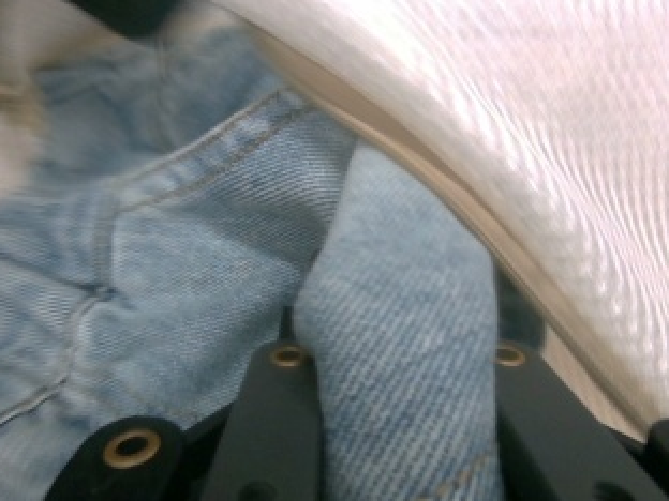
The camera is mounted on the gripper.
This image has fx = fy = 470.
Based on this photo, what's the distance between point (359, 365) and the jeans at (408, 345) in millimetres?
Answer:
7
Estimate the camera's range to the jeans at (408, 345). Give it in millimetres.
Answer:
64
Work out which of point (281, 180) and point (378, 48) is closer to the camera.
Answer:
point (378, 48)
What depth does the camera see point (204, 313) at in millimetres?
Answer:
117
